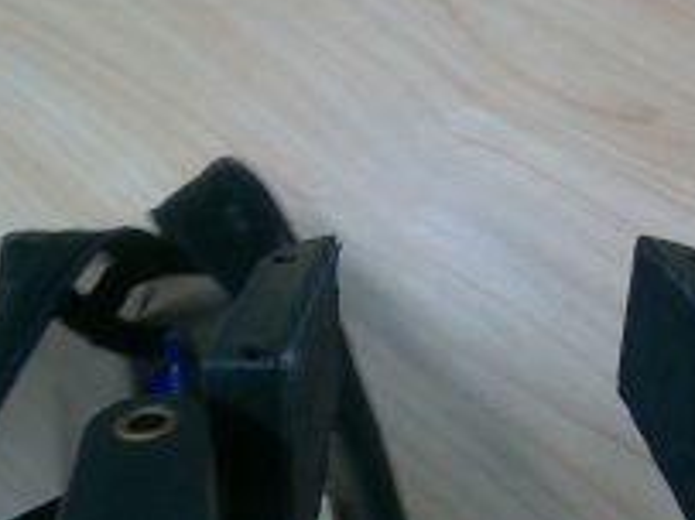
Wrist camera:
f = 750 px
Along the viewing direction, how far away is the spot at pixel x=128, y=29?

Roughly 29.8 cm from the viewpoint.

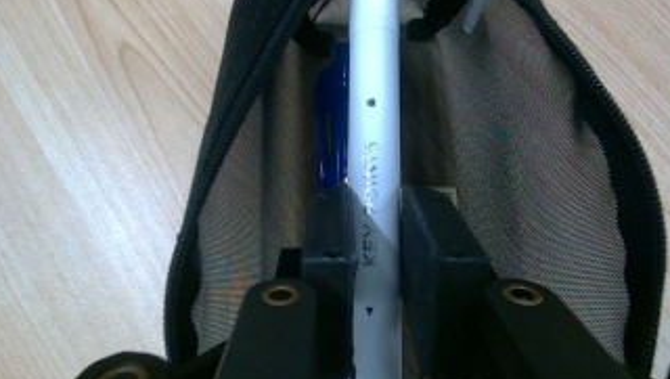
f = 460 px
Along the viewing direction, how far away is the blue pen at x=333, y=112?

Roughly 16.8 cm from the viewpoint.

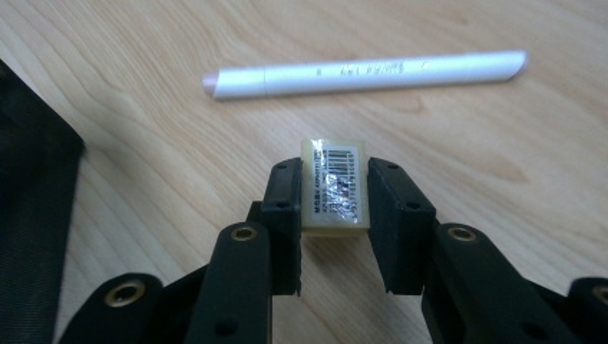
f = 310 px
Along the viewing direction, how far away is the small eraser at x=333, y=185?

Roughly 9.8 cm from the viewpoint.

